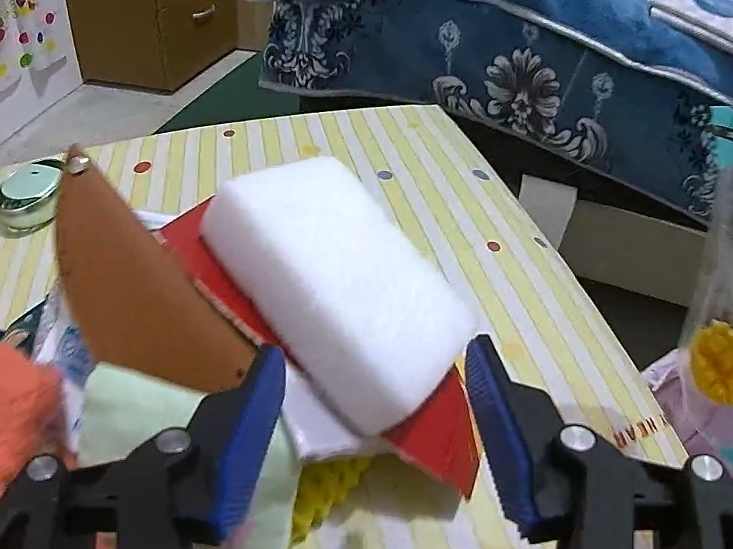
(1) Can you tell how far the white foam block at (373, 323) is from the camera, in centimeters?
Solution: 14.9
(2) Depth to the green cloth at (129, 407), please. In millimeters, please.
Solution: 130
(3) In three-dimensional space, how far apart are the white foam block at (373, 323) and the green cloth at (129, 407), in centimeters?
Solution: 8.8
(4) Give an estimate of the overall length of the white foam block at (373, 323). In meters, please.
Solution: 0.100
